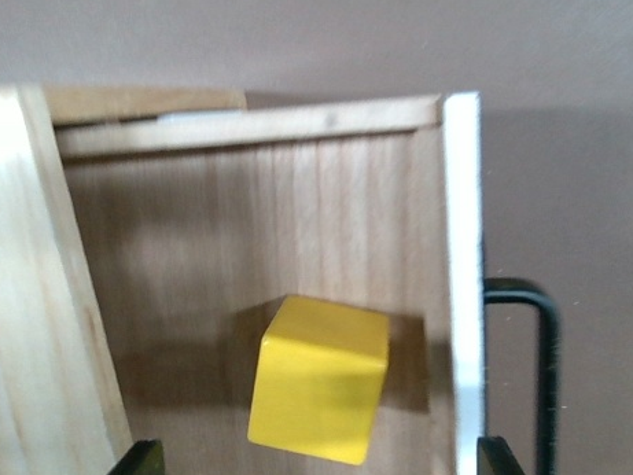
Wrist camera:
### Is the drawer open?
Yes, the drawer is open.

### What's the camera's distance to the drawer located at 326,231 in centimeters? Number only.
23.3

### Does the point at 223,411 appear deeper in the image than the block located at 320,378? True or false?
true

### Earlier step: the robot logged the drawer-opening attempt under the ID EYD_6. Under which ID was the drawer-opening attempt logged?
The drawer-opening attempt was logged under the ID EYD_6.

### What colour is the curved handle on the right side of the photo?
Black

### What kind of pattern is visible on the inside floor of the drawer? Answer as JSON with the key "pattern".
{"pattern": "wood grain"}

